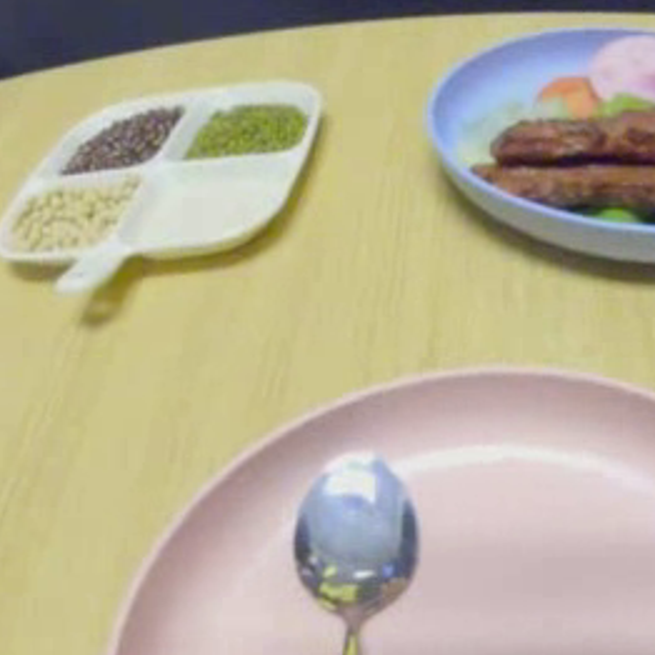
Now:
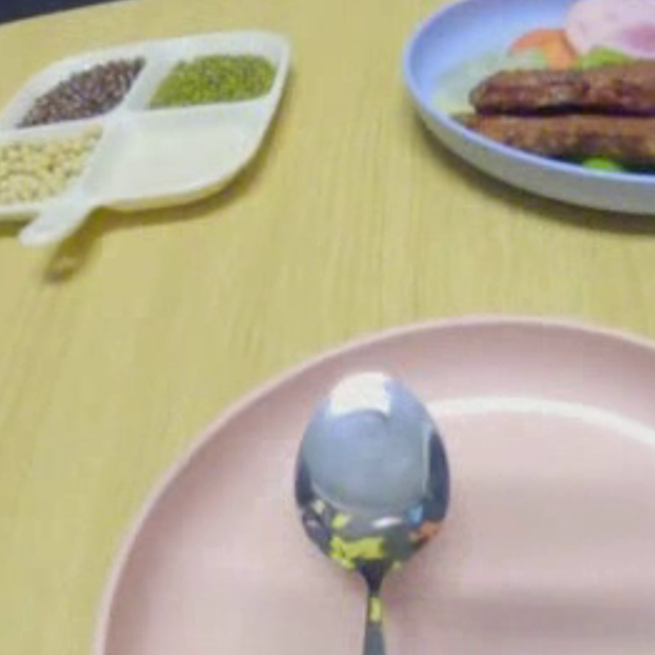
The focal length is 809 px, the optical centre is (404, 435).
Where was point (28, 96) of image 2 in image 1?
[72, 143]
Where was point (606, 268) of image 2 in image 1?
[619, 318]
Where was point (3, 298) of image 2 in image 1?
[41, 341]
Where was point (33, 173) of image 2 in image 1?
[73, 220]
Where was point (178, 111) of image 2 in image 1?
[213, 161]
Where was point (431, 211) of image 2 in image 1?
[451, 261]
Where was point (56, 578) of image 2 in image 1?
[75, 610]
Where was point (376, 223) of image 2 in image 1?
[396, 274]
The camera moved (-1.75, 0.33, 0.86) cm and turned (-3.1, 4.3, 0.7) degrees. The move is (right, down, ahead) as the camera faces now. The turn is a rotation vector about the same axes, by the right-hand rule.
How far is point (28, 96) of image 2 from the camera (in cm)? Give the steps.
Match in image 1: (72, 143)
Lens distortion: too large to triangulate
Estimated depth ≈ 37.5 cm
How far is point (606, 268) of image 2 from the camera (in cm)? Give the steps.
Match in image 1: (619, 318)
Lens distortion: too large to triangulate
Estimated depth ≈ 29.2 cm
